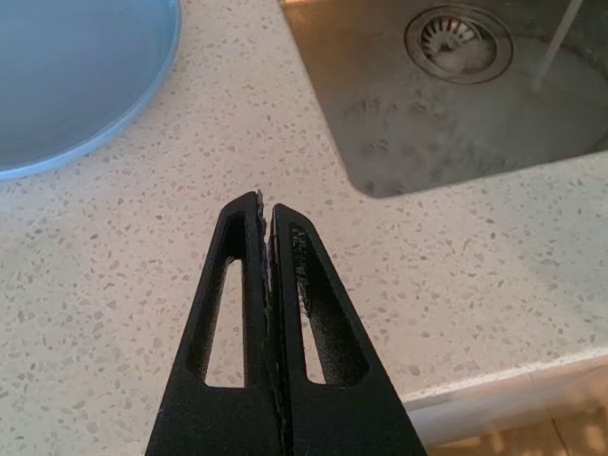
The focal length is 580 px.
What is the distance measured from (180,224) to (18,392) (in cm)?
10.9

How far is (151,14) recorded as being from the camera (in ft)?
1.109

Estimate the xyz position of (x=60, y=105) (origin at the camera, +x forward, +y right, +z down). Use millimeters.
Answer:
(310, -138, -70)

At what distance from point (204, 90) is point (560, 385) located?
0.770ft

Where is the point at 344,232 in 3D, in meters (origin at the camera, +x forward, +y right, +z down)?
(0.291, 0.018, 0.002)

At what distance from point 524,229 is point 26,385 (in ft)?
0.805

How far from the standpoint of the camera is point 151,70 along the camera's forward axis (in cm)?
31.7

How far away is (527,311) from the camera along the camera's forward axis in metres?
0.281

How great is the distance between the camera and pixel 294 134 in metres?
0.316

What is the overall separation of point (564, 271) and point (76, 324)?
0.751ft

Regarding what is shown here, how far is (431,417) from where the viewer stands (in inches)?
11.06

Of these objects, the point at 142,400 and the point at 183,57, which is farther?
the point at 183,57

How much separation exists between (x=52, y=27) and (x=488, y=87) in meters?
0.483

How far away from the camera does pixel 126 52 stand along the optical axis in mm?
329

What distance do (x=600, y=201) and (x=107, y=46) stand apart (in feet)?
0.911

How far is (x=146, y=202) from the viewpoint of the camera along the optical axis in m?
0.288

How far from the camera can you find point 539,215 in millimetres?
306

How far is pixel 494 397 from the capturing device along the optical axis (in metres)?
0.282

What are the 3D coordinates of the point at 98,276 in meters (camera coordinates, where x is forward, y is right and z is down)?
(0.267, -0.099, 0.023)
